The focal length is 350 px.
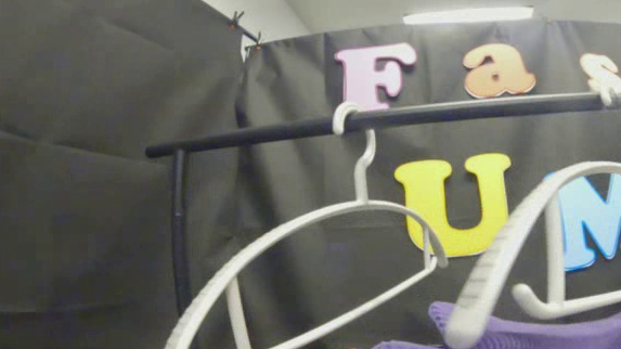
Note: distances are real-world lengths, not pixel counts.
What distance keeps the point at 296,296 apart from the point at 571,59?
4.120 feet

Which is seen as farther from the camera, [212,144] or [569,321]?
[569,321]

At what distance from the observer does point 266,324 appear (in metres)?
0.942

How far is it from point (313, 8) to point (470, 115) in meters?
2.632

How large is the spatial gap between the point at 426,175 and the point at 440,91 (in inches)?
12.67

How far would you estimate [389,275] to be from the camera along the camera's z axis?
2.822ft

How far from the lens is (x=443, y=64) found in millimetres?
1037

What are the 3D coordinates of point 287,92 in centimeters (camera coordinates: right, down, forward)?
(-8.5, -32.1, 117.6)

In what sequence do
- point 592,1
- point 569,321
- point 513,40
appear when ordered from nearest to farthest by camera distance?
point 569,321, point 513,40, point 592,1

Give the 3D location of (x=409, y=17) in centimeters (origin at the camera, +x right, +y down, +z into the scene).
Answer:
(77.9, -149.0, 253.3)

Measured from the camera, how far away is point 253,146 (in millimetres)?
1124

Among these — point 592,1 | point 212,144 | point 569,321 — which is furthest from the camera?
point 592,1

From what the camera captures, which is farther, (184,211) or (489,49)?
(489,49)

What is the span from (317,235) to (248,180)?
0.986 feet

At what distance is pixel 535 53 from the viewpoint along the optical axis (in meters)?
0.930

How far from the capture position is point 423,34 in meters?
1.096

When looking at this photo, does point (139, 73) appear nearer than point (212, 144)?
No

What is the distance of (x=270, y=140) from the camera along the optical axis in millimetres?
333

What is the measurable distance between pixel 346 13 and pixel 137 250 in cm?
254.6

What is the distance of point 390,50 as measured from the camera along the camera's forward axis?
1.098m

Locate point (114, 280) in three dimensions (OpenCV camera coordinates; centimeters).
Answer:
(-47.7, 28.0, 69.7)

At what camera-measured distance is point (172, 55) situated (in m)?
0.967

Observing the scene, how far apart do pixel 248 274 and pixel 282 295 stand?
137 mm
